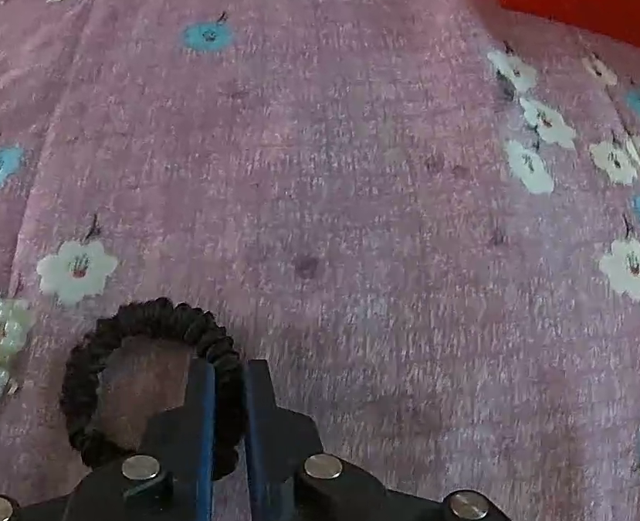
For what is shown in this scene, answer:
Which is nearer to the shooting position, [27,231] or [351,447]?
[351,447]

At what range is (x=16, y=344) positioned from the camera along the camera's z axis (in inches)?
5.09

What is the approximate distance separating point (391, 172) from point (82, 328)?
113mm

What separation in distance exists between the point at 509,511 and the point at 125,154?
0.174 m

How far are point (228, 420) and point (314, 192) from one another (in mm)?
76

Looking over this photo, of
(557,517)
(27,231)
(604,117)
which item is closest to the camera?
(557,517)

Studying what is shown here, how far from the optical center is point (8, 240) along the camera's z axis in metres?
0.146

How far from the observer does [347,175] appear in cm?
15.6

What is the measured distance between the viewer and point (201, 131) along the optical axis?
165 millimetres

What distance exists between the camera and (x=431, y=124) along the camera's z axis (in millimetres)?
166

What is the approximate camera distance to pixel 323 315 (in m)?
0.137

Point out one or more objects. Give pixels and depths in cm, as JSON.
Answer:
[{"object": "black scrunchie", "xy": [152, 328], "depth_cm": 13.0}]

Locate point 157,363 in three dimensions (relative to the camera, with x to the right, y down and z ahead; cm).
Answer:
(-4.6, 3.0, 13.0)

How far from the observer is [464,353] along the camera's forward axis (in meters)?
0.133

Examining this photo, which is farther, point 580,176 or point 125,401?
point 580,176

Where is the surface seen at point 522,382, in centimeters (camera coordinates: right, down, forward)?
(6.2, 3.5, 13.0)

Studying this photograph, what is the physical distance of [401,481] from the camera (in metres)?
0.119

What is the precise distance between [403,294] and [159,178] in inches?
3.56
